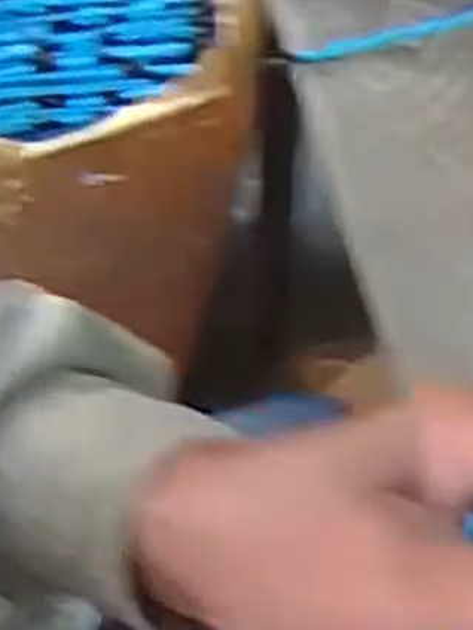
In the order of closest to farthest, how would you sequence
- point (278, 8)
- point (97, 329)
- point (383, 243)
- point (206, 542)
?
point (206, 542)
point (97, 329)
point (383, 243)
point (278, 8)

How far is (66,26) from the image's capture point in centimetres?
72.2

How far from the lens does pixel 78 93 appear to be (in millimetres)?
698

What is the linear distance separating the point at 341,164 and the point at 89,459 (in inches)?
8.56

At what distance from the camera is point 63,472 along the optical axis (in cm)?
29.3

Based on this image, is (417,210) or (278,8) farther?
(278,8)

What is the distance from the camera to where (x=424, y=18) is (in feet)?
1.60

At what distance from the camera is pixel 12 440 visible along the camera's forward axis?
1.011 feet

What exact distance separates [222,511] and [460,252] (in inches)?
9.05

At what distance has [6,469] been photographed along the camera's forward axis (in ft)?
1.00

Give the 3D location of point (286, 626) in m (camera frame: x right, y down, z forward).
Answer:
(0.011, 0.070, 0.250)

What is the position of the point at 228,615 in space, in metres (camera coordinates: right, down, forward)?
(-0.002, 0.070, 0.257)

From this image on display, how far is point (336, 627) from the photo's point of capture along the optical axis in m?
0.24

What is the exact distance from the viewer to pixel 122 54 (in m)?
0.71

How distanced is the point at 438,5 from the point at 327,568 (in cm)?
32.9

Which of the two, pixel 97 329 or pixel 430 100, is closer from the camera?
pixel 97 329

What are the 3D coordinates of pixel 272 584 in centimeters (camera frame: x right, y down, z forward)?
(0.8, 6.0, 24.7)

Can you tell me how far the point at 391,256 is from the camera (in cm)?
45.5

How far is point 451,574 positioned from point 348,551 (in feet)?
0.07

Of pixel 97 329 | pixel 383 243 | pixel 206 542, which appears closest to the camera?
pixel 206 542

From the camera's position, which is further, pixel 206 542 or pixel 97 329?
pixel 97 329

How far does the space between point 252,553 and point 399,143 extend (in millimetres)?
255

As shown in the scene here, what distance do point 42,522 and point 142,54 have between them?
1.539 feet
